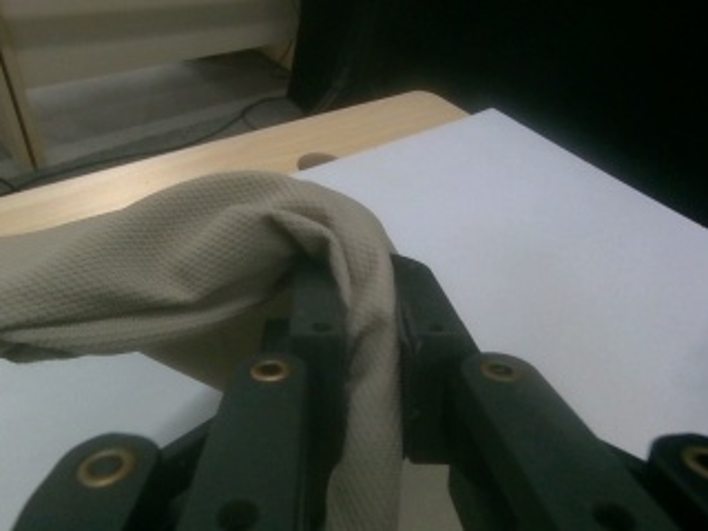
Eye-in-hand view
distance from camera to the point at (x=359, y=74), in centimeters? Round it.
144 cm, roughly.
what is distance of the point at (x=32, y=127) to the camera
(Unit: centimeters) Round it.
The point at (x=32, y=127) sits about 126 cm away.
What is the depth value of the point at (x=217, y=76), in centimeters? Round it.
192 cm from the camera.
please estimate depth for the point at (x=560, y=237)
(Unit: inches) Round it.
Looks like 17 in.
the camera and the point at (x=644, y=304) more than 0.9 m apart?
No.
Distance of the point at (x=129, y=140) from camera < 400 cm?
Yes.
